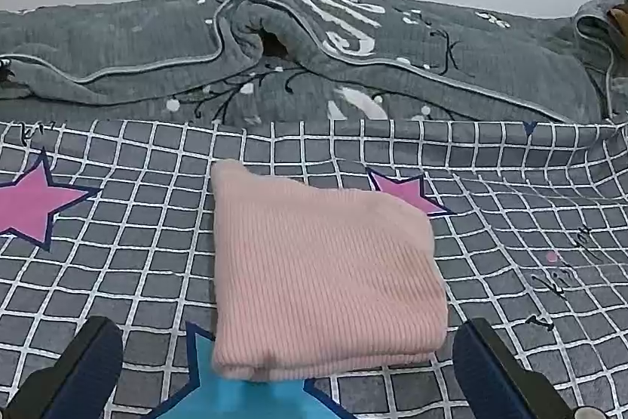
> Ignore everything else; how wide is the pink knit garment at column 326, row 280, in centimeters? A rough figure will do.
18 centimeters
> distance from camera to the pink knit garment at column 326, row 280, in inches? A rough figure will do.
14 inches
